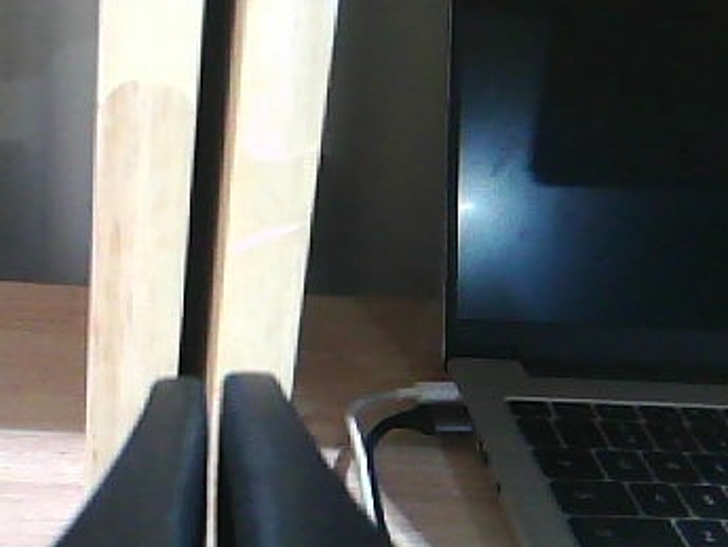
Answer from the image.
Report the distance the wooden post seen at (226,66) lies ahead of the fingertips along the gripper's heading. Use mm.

86 mm

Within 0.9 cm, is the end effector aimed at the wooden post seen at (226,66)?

No

